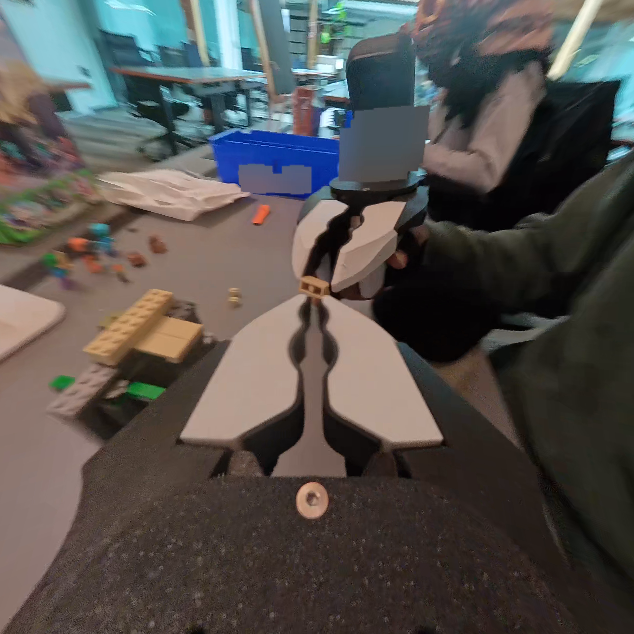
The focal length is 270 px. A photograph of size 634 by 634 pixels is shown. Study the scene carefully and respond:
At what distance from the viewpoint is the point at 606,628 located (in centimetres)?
16.1

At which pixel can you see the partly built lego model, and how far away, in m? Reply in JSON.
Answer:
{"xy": [137, 346], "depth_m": 0.178}

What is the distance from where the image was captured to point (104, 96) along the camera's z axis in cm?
471.3

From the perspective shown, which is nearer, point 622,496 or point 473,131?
point 622,496

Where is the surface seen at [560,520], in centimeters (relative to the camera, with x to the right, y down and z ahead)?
(18.0, 15.0, 19.7)

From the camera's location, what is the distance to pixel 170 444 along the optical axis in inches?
2.42

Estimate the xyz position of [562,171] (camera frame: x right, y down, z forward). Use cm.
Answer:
(72.0, -42.8, 78.2)

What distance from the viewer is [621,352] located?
0.639 ft

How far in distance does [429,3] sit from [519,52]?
26.0 centimetres

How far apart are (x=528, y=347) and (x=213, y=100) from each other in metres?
4.346

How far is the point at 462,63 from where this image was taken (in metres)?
0.719

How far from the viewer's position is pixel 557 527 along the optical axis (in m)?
0.196

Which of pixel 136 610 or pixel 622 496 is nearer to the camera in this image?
pixel 136 610

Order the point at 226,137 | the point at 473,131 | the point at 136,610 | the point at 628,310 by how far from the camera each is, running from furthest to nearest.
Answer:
the point at 473,131 → the point at 226,137 → the point at 628,310 → the point at 136,610

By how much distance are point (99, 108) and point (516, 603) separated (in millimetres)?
7059

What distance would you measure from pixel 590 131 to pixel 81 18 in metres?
6.926

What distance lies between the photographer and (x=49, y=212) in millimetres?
430

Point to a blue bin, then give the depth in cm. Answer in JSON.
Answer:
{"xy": [274, 154], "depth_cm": 57.4}

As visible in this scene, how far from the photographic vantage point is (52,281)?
0.349 metres

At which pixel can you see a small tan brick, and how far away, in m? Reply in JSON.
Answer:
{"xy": [312, 285], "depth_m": 0.147}
